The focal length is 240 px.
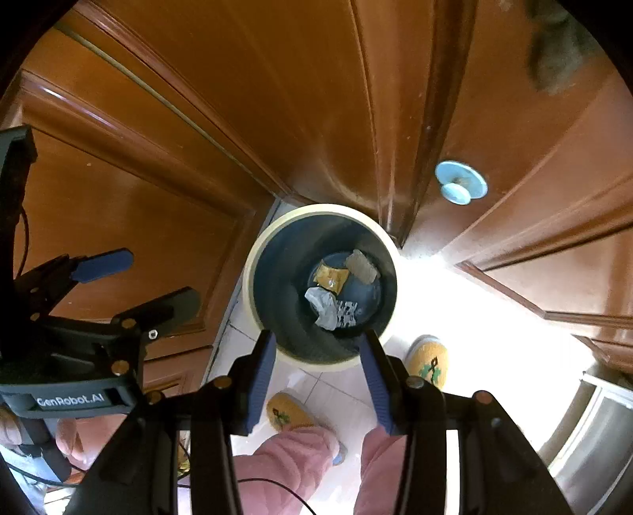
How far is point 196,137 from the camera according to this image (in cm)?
28.5

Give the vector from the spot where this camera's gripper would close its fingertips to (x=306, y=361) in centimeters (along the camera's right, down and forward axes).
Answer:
(-1.8, 9.3, 20.7)

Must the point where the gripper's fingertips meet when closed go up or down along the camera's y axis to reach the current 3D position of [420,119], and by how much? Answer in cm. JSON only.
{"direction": "up", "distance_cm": 12.0}

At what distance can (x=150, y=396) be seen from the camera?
63 mm

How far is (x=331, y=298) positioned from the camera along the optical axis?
1.787 feet

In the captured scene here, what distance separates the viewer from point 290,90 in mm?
133

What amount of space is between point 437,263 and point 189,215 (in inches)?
18.84

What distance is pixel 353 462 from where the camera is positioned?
1.663 ft

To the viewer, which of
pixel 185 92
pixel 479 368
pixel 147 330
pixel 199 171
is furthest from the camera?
pixel 479 368

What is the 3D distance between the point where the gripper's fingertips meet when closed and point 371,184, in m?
0.18

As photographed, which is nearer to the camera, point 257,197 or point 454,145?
point 454,145

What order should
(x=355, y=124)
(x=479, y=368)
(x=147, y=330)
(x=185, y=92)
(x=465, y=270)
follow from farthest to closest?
(x=479, y=368) > (x=465, y=270) > (x=185, y=92) > (x=355, y=124) > (x=147, y=330)

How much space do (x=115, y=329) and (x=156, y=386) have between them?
479 millimetres

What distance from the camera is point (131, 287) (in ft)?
0.96

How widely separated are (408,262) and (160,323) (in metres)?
0.49

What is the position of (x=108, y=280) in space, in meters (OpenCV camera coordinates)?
(-0.294, 0.012, 0.248)

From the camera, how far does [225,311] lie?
1.924ft

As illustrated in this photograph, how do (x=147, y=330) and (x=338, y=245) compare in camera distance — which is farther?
(x=338, y=245)

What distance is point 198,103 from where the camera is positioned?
0.20 meters

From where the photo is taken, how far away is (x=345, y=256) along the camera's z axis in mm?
550

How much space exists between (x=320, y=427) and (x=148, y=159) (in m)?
0.64

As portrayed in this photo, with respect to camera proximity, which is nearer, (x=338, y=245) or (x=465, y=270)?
(x=465, y=270)

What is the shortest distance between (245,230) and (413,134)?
457 millimetres

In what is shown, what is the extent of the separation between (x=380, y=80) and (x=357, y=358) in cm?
30.9

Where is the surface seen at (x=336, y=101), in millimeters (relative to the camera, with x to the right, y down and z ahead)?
(12, -108, 127)

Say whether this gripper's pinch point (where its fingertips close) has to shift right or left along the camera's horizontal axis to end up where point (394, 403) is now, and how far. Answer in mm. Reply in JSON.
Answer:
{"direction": "right", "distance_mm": 25}

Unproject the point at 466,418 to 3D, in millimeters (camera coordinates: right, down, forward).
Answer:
(53, 52, 62)
